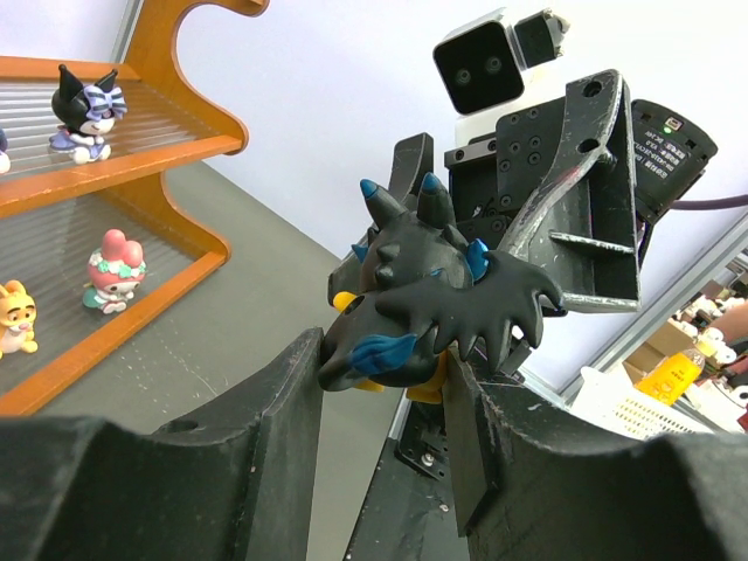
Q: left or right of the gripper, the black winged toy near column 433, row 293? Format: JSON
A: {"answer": "right"}
